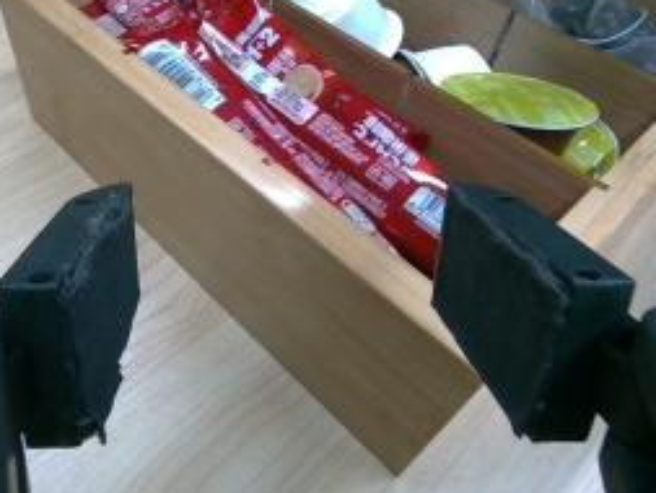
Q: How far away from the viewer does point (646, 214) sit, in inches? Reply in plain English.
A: The range from the camera to point (646, 214) is 11.3 in.
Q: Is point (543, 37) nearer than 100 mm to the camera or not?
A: no
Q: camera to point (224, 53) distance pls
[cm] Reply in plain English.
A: In camera coordinates, point (224, 53) has a depth of 19.8 cm.
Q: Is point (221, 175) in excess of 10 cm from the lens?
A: yes
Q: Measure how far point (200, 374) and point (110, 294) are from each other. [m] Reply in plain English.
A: Going straight from point (200, 374) to point (110, 294) covers 0.113 m.
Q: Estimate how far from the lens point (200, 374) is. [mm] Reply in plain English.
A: In this image, the depth of point (200, 374) is roughly 194 mm.
